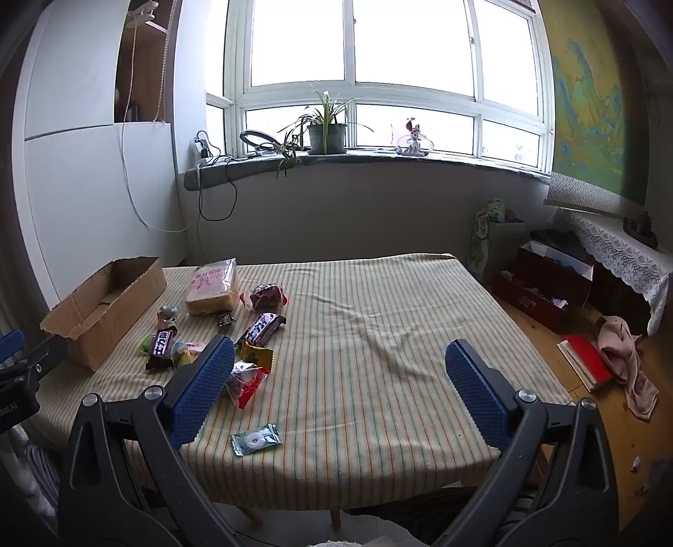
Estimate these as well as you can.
Is the small green candy wrapper at <255, 439> or the striped tablecloth at <379, 337> the nearer one? Answer in a sentence. -> The small green candy wrapper is in front.
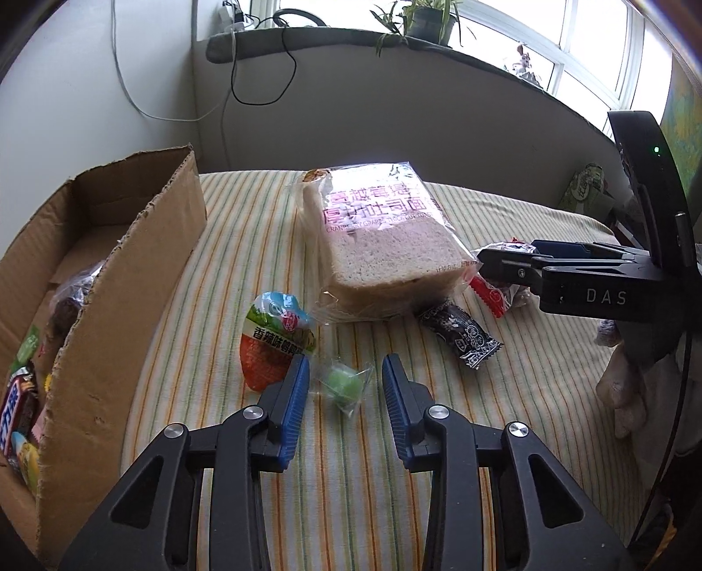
Is the orange-and-green snack pouch at <274, 338> or the black wrapper at <461, 332> the nearer one? Answer in a sentence. -> The orange-and-green snack pouch is in front.
